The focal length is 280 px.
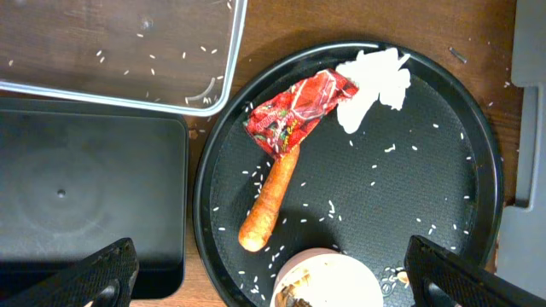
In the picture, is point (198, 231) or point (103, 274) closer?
point (103, 274)

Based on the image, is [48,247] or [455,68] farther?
[455,68]

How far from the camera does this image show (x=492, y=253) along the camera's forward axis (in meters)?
0.36

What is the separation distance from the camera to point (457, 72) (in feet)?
1.11

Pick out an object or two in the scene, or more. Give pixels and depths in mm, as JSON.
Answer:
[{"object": "red wrapper", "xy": [293, 111], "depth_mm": 304}, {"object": "round black tray", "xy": [426, 170], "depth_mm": 338}]

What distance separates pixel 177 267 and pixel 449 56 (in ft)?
1.34

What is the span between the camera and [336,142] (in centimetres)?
32.2

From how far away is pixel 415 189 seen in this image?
0.34 meters

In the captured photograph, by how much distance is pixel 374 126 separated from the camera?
326mm

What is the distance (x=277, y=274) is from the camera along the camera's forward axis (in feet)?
1.06

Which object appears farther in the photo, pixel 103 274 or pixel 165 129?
pixel 165 129

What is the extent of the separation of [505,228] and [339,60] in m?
0.30

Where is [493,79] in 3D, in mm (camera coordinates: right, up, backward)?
(278, 95, -346)

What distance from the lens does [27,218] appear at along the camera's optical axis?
287mm

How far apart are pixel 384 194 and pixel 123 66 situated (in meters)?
0.33

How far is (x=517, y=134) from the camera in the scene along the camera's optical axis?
0.35 m

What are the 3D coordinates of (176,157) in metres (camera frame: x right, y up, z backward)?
(-0.107, -0.003, -0.303)

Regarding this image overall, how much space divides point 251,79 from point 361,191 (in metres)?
0.18
